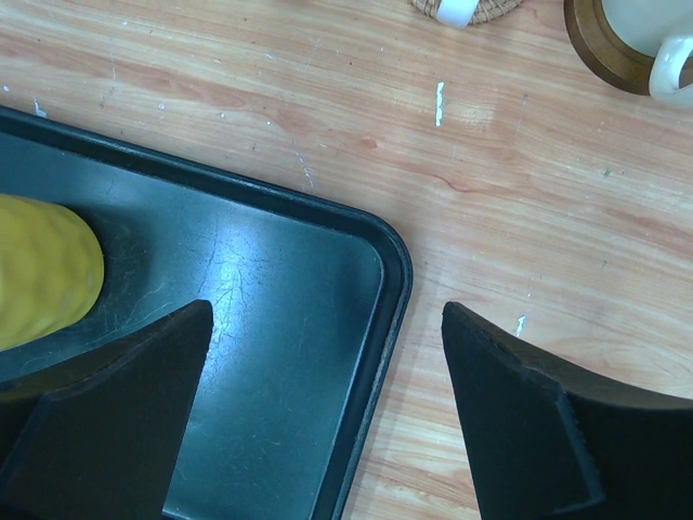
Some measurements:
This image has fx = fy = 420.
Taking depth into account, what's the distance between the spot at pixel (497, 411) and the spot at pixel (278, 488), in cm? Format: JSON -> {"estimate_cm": 22}
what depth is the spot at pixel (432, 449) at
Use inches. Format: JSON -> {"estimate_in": 10}
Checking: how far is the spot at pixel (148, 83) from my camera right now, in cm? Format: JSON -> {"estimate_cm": 26}
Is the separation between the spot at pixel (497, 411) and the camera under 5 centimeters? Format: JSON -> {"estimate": false}
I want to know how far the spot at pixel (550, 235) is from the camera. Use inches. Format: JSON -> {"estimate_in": 10}
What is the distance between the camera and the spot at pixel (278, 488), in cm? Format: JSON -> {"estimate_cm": 27}
